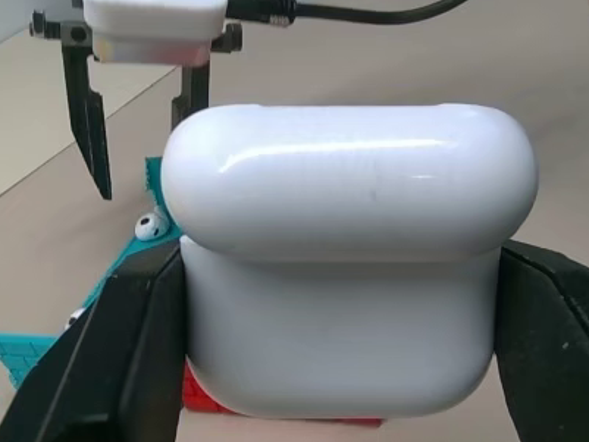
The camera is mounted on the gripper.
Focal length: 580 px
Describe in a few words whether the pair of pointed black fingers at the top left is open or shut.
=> open, with a gap between
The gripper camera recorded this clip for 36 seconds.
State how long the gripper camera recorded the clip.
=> 36 seconds
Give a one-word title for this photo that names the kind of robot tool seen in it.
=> Gripper
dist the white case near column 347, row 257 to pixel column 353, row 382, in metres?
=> 0.023 metres
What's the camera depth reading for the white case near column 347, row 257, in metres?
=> 0.078 metres
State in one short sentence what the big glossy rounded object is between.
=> The big glossy rounded object is between two black gripper jaws.
